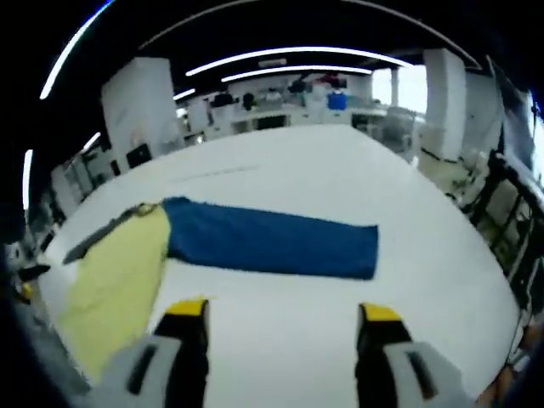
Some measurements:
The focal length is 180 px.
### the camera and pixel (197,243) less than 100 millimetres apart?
no

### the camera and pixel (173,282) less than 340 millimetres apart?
yes

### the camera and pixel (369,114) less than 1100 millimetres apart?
no

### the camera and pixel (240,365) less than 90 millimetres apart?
no

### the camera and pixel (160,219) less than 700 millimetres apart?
yes

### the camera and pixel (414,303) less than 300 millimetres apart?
yes

